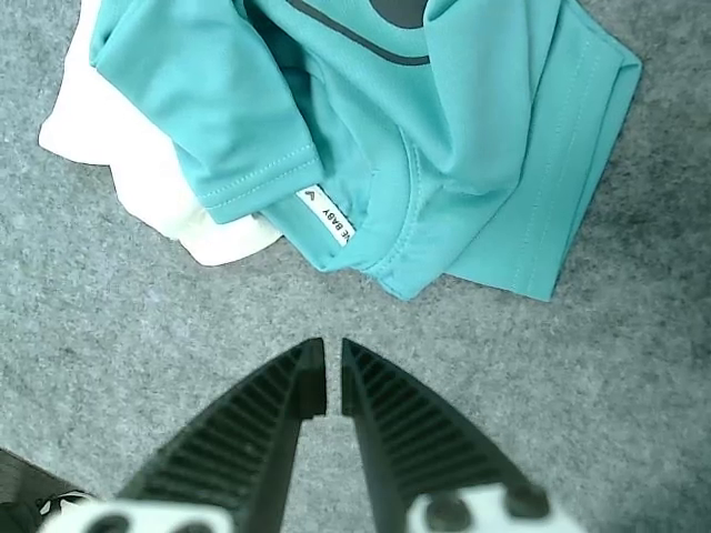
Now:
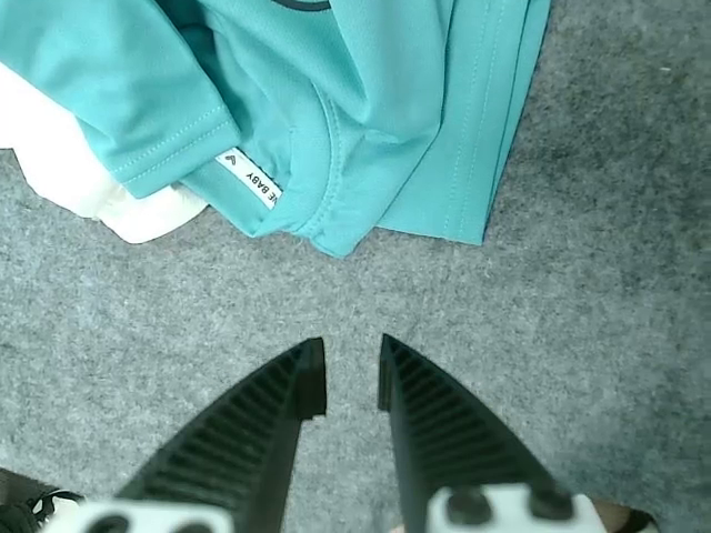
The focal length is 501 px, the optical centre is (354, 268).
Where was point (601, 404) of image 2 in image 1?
[661, 477]
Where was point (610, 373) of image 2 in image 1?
[673, 446]
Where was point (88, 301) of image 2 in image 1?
[153, 316]
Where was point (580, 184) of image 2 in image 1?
[655, 252]
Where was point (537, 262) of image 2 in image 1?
[604, 324]
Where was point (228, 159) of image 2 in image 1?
[307, 194]
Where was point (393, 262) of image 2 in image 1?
[458, 309]
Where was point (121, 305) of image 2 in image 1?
[184, 324]
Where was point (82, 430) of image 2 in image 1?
[129, 442]
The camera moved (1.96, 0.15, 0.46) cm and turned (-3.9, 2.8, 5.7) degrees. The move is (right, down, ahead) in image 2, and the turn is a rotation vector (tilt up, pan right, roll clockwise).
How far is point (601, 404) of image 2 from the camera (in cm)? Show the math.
Match in image 1: (661, 477)
Lens distortion: small
Without the rotation = (661, 477) rotated by (3.9, -2.8, -5.7) degrees = (638, 404)
Parallax in x = 638 − 601 = 37 px
Pixels from centre = 638 − 354 = 284 px
Depth = (focal length × move right − pixels from centre × move ahead) ÷ parallax = (501 × 1.96 − 284 × 0.46) ÷ 37 = (981.96 − 130.64) ÷ 37 = 851.32 ÷ 37 = 23.0 cm
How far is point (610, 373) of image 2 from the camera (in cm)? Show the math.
Match in image 1: (673, 446)
Lens distortion: small
Without the rotation = (673, 446) rotated by (3.9, -2.8, -5.7) degrees = (648, 374)
Parallax in x = 648 − 610 = 38 px
Pixels from centre = 648 − 354 = 294 px
Depth = (focal length × move right − pixels from centre × move ahead) ÷ parallax = (501 × 1.96 − 294 × 0.46) ÷ 38 = (981.96 − 135.24) ÷ 38 = 846.72 ÷ 38 = 22.3 cm
